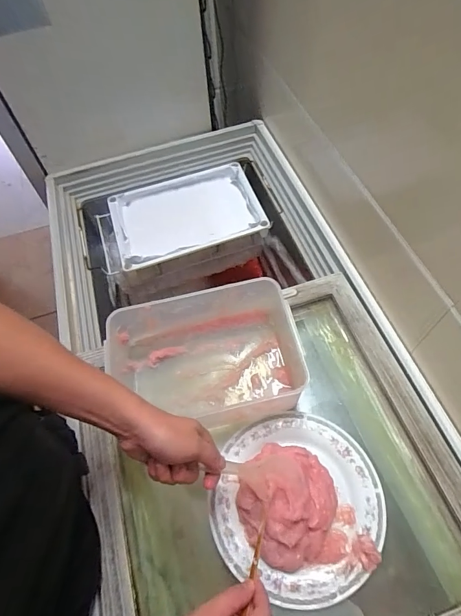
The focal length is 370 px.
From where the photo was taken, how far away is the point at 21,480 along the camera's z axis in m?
0.34

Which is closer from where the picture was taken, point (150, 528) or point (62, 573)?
point (62, 573)

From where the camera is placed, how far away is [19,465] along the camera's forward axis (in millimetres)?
353

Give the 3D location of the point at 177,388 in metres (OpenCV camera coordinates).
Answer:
(-0.094, 0.143, 0.663)

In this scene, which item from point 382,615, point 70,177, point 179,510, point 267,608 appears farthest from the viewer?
point 70,177

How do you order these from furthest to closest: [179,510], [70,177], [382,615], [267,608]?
[70,177], [179,510], [382,615], [267,608]

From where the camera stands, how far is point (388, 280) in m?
0.74

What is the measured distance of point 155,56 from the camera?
3.098 feet

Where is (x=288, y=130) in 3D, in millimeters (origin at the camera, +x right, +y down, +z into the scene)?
(165, -503, 1054)

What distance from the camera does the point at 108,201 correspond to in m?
1.01

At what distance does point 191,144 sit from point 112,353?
0.67m

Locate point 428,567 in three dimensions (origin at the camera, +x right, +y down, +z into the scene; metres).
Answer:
(0.295, 0.385, 0.551)

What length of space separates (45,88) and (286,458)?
3.164 ft

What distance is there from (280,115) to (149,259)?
1.863 ft

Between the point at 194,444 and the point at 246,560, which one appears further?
the point at 246,560

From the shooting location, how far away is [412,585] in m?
0.54

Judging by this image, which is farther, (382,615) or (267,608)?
(382,615)

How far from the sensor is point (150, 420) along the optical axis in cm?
42.6

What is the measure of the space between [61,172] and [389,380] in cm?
94.2

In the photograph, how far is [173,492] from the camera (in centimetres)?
62.5

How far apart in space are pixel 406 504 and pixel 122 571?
0.43 m

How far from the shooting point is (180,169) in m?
1.03

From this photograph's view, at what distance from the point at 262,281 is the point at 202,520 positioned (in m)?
0.41
